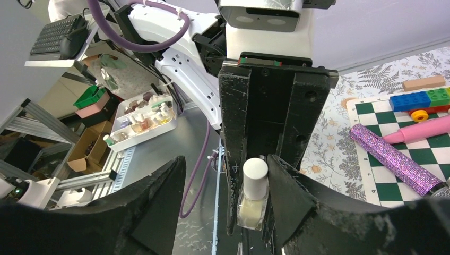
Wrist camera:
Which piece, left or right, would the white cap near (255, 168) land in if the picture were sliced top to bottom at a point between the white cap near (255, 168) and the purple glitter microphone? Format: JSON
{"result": "left"}

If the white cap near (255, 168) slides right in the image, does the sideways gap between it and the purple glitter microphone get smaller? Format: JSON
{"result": "yes"}

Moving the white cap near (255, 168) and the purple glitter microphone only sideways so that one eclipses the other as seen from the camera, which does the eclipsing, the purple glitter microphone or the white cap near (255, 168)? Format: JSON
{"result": "the white cap"}

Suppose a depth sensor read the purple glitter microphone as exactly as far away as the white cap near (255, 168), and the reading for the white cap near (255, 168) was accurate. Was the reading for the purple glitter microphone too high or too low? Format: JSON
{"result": "too low"}

